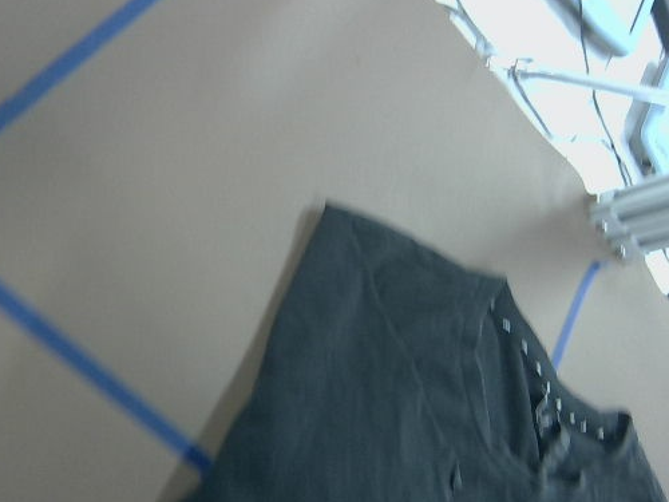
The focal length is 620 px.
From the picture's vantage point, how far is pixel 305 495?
0.35 meters

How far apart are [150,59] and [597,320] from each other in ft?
1.41

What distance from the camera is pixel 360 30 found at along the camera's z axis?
47.1cm

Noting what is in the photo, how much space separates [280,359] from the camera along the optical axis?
0.36m

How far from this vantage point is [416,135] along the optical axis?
481 mm

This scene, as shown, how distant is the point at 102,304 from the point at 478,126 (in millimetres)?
343

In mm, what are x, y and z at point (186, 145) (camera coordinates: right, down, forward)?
(-87, -62, 366)

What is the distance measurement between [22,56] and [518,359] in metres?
0.39

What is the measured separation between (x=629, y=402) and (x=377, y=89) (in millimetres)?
355

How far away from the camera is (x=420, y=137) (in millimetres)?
483

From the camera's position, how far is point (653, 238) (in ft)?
1.83

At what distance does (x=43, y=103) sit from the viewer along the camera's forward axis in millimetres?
323

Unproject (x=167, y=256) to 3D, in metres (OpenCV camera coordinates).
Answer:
(-0.093, 0.003, 0.343)

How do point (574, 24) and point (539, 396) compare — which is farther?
point (574, 24)

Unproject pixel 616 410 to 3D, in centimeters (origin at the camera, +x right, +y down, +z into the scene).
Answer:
(24.3, 13.8, 54.5)

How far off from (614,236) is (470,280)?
0.603ft

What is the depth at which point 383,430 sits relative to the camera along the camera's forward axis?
39.7cm

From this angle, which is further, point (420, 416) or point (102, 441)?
point (420, 416)

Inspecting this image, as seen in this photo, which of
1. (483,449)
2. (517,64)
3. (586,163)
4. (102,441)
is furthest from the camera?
(586,163)

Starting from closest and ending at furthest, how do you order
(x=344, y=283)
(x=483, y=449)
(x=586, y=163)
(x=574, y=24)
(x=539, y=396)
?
(x=344, y=283)
(x=483, y=449)
(x=539, y=396)
(x=586, y=163)
(x=574, y=24)

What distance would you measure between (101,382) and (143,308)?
0.04 m

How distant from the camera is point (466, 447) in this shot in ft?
1.43

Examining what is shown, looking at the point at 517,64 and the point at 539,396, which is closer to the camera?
the point at 539,396
